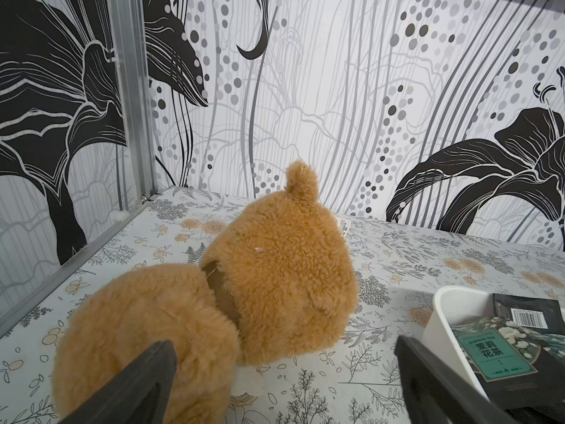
**Question:** Which way is the storage box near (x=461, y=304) from the fingertips, left or right, and how far? Round it. Tell me briefly.
**Answer:** My estimate is 21 cm right.

**Question:** Which way is the barcode near (x=529, y=318) from the fingertips, left or right, and how far? Round it. Tell me briefly.
**Answer:** My estimate is 28 cm right.

**Question:** Measured only along the gripper's pointing direction, how far away from the fingertips is the storage box? Round it. Tell me briefly.
**Answer:** 14 cm from the fingertips.

**Question:** What is the projected distance from the fingertips to the barcode near (x=529, y=318) along the approach direction? Round it. Tell me briefly.
**Answer:** Roughly 12 cm.

